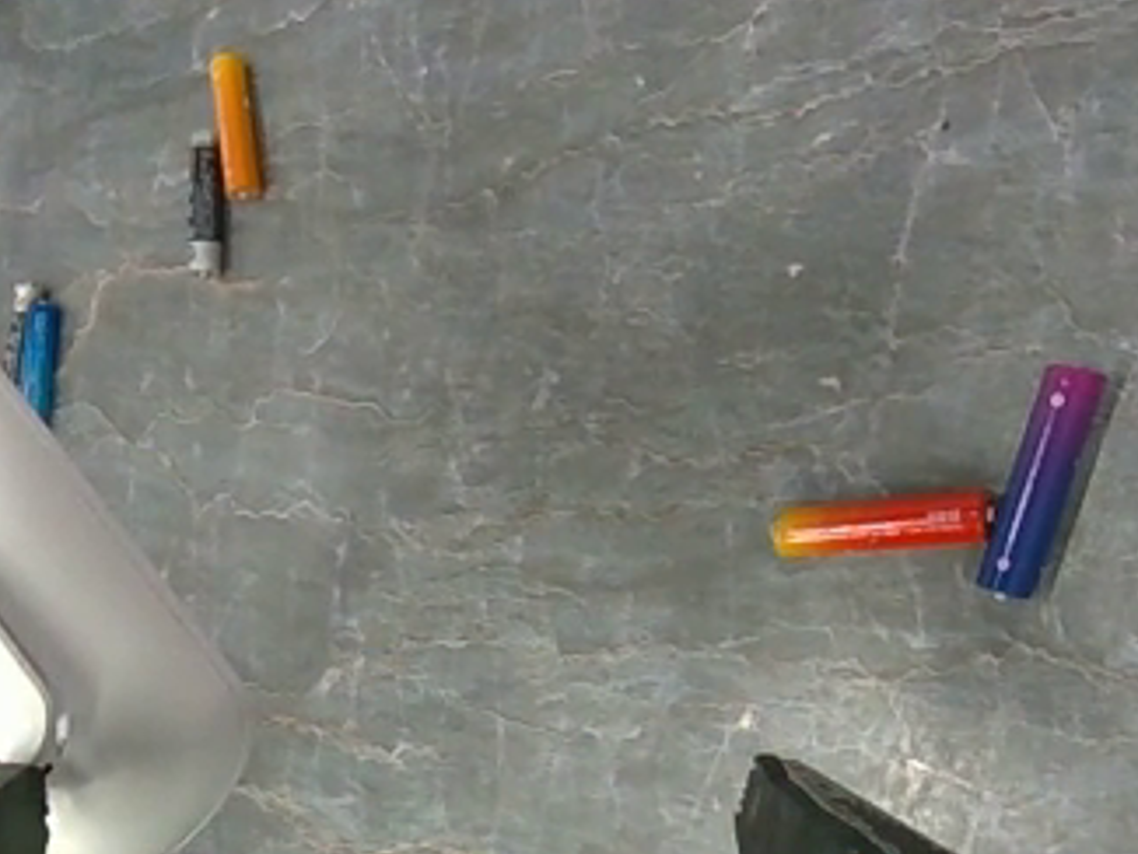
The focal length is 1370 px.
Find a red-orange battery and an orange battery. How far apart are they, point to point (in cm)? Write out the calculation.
Red-orange battery: at (943, 516), depth ≈ 25.8 cm
Orange battery: at (225, 75), depth ≈ 39.9 cm
Gap in the image plane ≈ 20.8 cm
Depth gap = 39.9 - 25.8 = 14.1 cm
Total distance = √(gap in the image plane² + depth gap²) = √(20.8² + 14.1²) = 25.1 cm
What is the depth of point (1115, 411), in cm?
24.7
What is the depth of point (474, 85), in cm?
34.7
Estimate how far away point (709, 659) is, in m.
0.30
